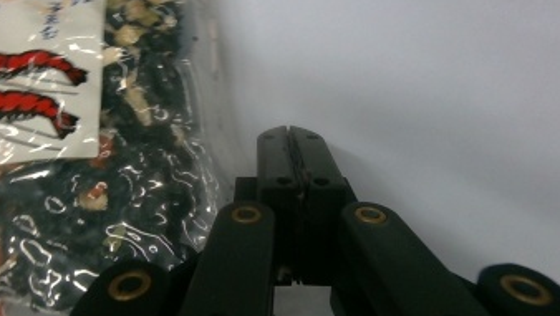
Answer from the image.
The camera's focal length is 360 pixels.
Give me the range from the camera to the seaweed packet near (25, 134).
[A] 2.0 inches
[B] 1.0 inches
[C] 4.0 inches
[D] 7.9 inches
[C]
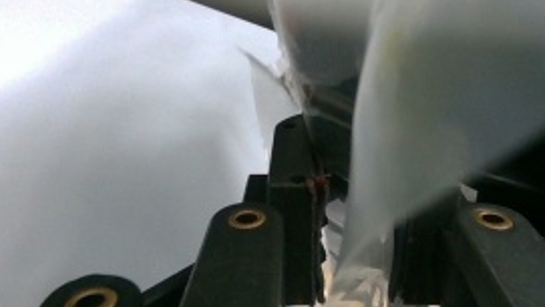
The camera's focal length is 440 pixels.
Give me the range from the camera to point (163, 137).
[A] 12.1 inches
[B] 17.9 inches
[A]
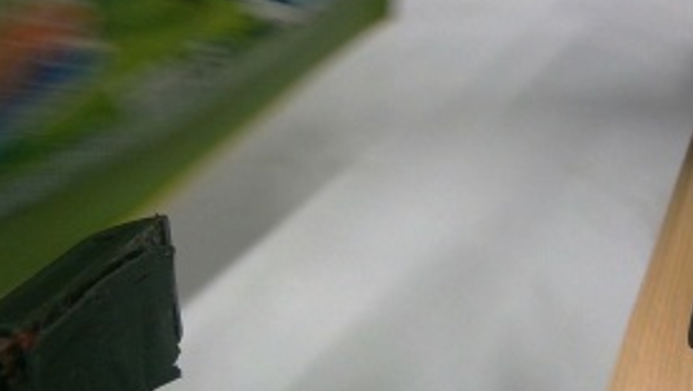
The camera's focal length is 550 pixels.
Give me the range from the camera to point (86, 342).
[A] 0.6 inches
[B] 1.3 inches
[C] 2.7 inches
[C]
